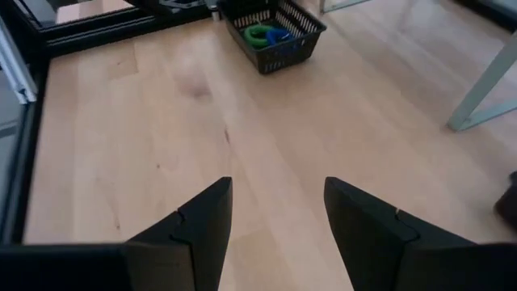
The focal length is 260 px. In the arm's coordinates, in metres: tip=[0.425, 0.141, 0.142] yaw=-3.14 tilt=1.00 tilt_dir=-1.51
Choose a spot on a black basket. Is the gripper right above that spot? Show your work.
Black basket: pixel (280, 13)
Going straight down, the gripper lands at: (286, 269)
Offset right in the image ~ 0.016 m (measured parallel to the ground, though from here the point appears left of the landing spot)
Offset up in the image ~ 0.394 m
Image right, in the arm's axes = (cos(yaw), sin(yaw)) = (cos(-3.14), sin(-3.14)) = (-1.000, -0.002)
Image up, in the arm's axes = (-sin(yaw), cos(yaw)) = (0.002, -1.000)
Move = offset right * image right + offset up * image up = 0.016 * (-1.000, -0.002) + 0.394 * (0.002, -1.000) = (-0.015, -0.394) m
Target = tip + move = (0.425, 0.141) + (-0.015, -0.394) = (0.410, -0.253) m
Length of the move = sqrt((-0.015)**2 + (-0.394)**2) = 0.394 m
Lined up (within 0.02 m)? 0.394 >= 0.02, so no
